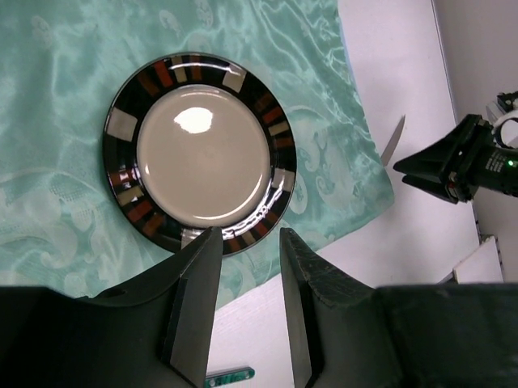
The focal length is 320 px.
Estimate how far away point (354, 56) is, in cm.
50.5
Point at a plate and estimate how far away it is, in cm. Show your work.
Location: (200, 155)
Opposite edges: (103, 153), (295, 153)
Span in pixels = 295 - 103 = 192 px
Physical span ≈ 22.1 cm
Depth = focal length * physical span / span in pixels = 320 * 22.1 / 192 = 36.8 cm
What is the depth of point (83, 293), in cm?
29.1
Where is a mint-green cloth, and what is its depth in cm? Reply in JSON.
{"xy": [69, 52], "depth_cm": 28.8}
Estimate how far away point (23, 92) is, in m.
0.271
